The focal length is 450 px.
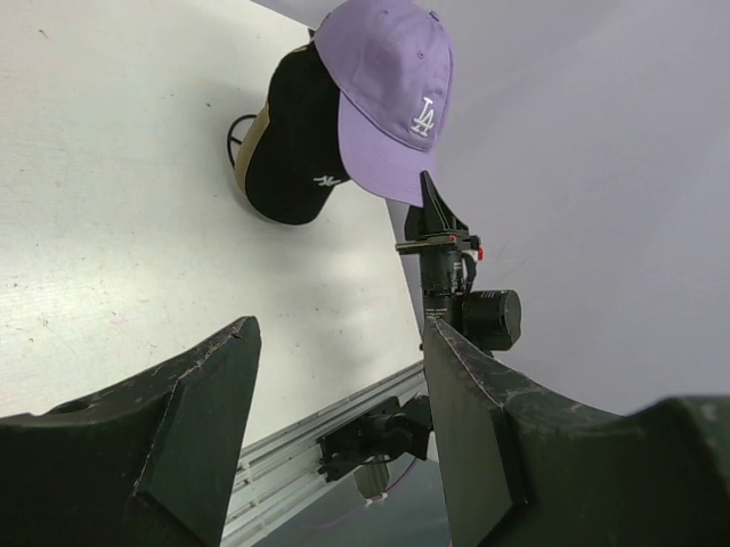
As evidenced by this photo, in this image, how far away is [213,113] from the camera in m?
0.659

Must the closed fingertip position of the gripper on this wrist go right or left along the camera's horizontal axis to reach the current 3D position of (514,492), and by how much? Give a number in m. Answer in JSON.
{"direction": "right", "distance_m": 0.028}

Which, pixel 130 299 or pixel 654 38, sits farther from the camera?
pixel 654 38

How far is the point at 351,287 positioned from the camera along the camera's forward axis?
2.649 feet

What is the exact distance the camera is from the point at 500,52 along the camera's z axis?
82.0 centimetres

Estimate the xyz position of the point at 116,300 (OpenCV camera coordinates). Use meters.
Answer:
(-0.270, 0.025, 0.502)

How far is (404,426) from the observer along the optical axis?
2.158ft

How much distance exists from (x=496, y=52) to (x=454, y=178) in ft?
0.784

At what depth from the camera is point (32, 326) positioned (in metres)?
0.436

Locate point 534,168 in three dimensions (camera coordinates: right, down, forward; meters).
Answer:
(0.322, -0.199, 0.806)

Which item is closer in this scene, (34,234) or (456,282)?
(34,234)

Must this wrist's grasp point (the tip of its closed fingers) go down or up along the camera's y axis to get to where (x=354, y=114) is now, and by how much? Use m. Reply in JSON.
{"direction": "up", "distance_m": 0.204}

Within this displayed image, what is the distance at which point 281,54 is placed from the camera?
80.0 centimetres

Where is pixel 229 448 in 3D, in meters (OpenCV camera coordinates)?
(-0.033, 0.045, 0.116)

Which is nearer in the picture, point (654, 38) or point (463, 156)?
point (654, 38)

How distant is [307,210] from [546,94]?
47.8 centimetres

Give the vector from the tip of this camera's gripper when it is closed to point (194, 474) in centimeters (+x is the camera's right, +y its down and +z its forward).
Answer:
(-2.8, 2.4, -5.7)

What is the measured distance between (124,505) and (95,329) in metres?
0.479

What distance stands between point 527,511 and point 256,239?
0.636 meters

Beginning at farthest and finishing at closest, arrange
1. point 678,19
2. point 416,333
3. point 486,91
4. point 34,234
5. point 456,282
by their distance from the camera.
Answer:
point 416,333
point 486,91
point 678,19
point 456,282
point 34,234

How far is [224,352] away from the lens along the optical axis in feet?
0.365

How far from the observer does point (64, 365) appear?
44.9 cm

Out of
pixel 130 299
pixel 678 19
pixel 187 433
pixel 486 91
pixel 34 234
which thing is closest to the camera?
pixel 187 433

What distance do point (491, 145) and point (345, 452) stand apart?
61.2 centimetres

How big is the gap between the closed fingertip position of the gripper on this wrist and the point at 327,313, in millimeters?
601

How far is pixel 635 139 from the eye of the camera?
703 millimetres

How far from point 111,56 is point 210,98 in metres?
0.139
